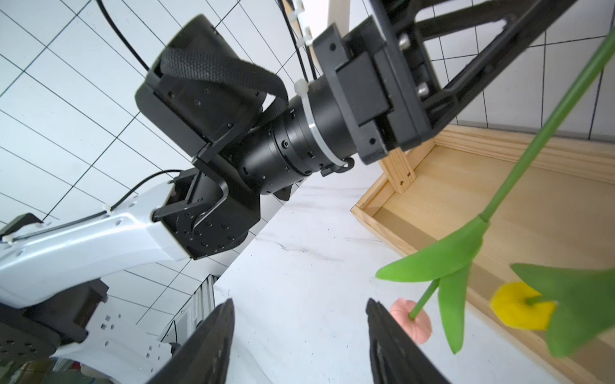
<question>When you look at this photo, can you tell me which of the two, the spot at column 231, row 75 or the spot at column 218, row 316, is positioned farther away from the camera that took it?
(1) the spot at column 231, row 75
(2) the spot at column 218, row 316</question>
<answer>1</answer>
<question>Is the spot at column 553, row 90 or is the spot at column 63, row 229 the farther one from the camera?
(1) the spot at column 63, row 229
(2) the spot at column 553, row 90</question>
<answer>2</answer>
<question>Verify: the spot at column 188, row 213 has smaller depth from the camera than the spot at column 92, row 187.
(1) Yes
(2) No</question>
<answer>1</answer>
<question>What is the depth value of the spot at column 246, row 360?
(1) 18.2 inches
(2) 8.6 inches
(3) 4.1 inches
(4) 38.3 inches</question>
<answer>1</answer>
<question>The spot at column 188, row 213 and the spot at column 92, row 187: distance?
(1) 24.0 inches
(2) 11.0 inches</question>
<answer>1</answer>
